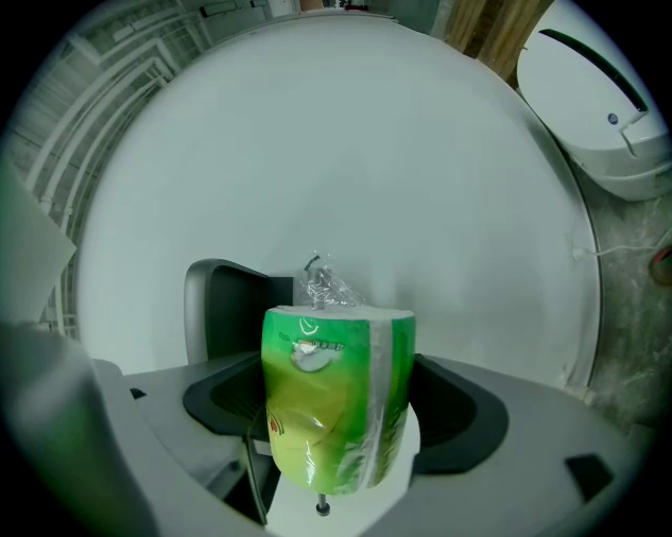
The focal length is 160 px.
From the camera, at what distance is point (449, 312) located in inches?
6.37

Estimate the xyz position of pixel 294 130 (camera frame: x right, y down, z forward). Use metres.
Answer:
(-0.063, -0.213, 0.198)

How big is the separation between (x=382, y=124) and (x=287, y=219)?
0.21 metres

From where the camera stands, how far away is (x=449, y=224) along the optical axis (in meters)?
0.17

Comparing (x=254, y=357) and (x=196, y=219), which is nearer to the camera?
(x=254, y=357)

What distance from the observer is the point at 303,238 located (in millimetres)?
179

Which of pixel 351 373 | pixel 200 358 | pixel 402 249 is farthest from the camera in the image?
pixel 402 249

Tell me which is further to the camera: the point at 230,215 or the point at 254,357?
the point at 230,215

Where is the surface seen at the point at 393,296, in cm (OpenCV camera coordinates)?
(6.2, 3.1, 16.7)

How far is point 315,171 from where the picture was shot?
7.38 inches

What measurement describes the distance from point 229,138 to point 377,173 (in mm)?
260

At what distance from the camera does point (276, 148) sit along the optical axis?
0.640 feet

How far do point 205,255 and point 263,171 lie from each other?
13.9cm

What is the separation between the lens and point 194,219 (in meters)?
0.19

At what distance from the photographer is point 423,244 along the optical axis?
0.565 feet

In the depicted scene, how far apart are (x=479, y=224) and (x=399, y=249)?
5.11 inches

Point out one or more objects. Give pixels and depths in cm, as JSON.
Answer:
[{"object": "green-wrapped new roll", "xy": [334, 397], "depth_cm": 4.8}]

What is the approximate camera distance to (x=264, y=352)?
0.06 metres
